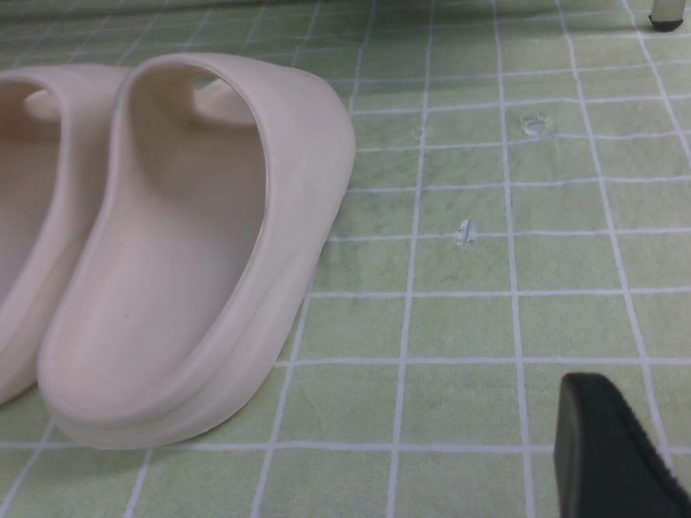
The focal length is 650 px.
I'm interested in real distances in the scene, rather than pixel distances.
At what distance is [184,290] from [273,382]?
0.222 ft

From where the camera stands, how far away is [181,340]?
30.4 cm

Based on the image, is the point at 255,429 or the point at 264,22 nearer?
the point at 255,429

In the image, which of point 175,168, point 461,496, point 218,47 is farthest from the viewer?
point 218,47

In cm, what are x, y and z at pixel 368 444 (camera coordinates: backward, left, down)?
(-26.6, -1.0, 7.6)

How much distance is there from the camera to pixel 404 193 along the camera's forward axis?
1.231 ft

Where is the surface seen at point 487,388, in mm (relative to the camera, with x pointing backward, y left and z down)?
(-274, -61, 55)

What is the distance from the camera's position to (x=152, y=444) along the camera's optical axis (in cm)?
27.1

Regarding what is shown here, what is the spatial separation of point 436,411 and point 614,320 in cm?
9.2

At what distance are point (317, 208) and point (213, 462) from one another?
121mm

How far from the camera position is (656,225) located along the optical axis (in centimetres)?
32.3

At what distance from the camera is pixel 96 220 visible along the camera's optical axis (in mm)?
322

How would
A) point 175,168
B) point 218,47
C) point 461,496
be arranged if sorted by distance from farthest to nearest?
point 218,47
point 175,168
point 461,496

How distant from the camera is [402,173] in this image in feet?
1.280

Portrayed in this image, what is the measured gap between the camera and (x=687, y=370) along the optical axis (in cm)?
26.2

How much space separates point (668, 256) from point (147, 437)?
24.9cm

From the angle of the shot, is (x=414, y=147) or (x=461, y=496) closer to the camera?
(x=461, y=496)

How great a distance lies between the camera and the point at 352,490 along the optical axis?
0.254 metres

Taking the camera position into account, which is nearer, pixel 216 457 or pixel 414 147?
pixel 216 457

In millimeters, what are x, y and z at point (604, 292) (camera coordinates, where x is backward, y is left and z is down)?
(-299, -121, 16)

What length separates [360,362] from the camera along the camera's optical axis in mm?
296

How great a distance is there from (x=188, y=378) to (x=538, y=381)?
5.60 inches

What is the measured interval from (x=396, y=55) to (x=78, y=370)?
32.1 cm
